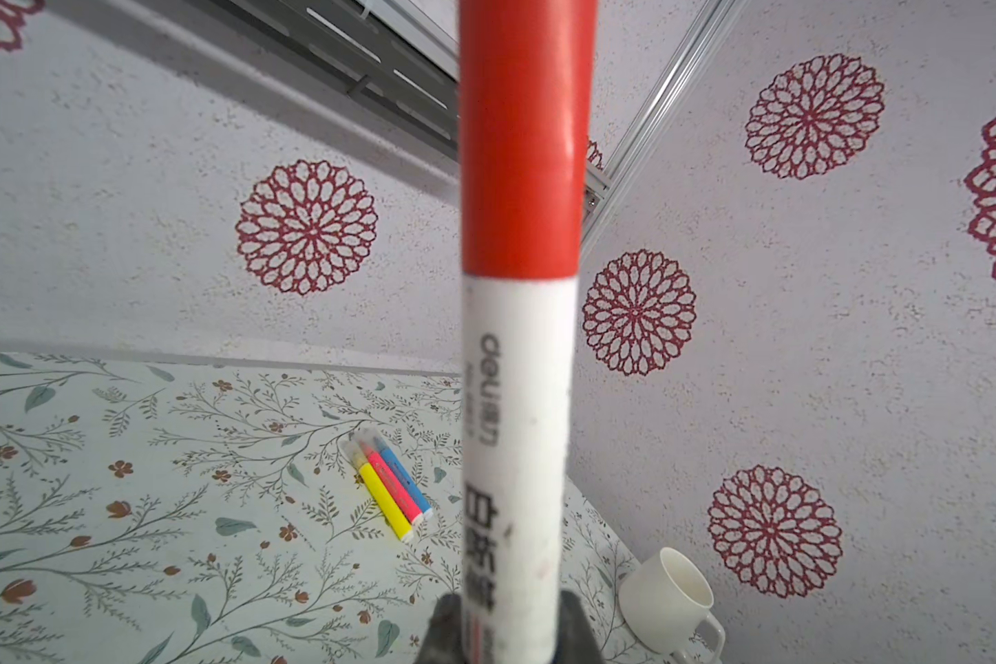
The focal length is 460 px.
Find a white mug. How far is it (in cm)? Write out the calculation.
Pixel: (665, 602)
Edge pixels: (643, 644), (710, 588)
Size in pixels = √((710 − 643)² + (644 − 588)²) = 87 px
Actual size ≈ 10.9 cm
Distance from the camera = focal length × actual size / size in pixels = 460 × 10.9 / 87 = 57.6 cm
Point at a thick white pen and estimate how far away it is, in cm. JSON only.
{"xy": [519, 409], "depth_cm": 6.2}
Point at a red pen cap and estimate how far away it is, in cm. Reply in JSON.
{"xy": [524, 109], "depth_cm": 5.2}
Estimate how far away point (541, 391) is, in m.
0.062
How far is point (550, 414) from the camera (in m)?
0.064
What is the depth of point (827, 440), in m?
0.636
